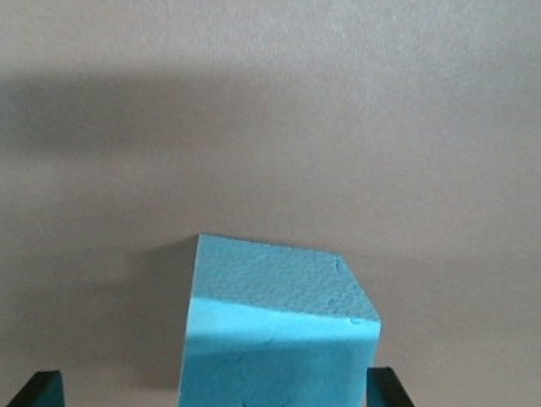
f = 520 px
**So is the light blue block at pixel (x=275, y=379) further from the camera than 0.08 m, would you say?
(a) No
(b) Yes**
b

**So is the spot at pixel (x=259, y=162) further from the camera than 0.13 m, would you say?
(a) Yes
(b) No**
a

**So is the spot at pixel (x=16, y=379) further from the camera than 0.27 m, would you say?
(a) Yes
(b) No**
b

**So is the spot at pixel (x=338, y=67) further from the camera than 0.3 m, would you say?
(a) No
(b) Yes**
a

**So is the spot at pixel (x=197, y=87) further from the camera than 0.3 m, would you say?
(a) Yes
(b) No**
b

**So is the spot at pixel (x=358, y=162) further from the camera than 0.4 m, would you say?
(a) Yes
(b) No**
b

